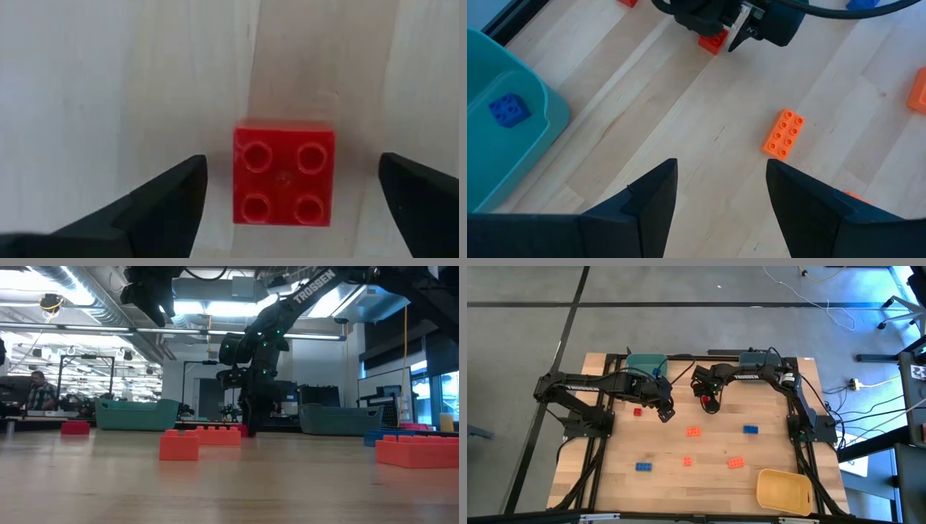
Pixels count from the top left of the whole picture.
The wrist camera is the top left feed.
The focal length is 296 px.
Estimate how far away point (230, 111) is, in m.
0.108
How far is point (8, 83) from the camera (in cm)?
10.9
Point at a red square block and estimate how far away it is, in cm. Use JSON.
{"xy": [284, 174], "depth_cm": 9.1}
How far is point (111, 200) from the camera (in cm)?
11.5
